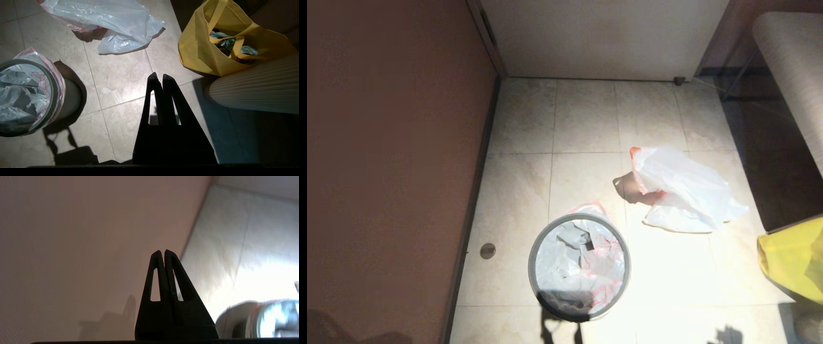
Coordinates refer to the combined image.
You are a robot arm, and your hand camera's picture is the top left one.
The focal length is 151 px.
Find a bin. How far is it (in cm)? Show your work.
Pixel: (53, 88)
Opposite edges: (14, 57), (46, 125)
Apparent size = √((46 − 14)² + (125 − 57)²) = 75 px
Real size ≈ 24.9 cm
Distance = focal length × real size ÷ apparent size = 151 × 24.9 ÷ 75 = 50.1 cm
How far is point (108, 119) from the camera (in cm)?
75.1
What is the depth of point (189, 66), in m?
0.730
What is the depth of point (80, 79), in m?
0.773
